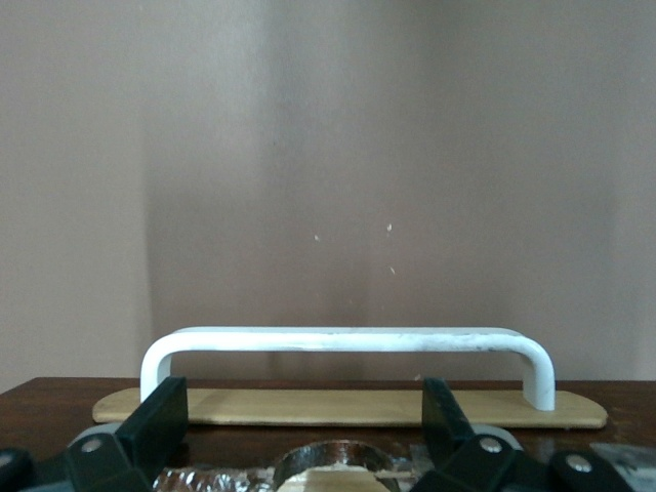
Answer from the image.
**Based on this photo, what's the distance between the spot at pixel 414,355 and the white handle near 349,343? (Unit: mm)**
158 mm

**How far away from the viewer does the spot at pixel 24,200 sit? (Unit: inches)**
12.0 in

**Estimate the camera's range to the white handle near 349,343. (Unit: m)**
0.169 m

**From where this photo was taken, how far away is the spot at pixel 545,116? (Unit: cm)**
28.4 cm

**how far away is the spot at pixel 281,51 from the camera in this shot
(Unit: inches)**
11.2 in

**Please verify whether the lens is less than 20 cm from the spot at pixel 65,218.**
No

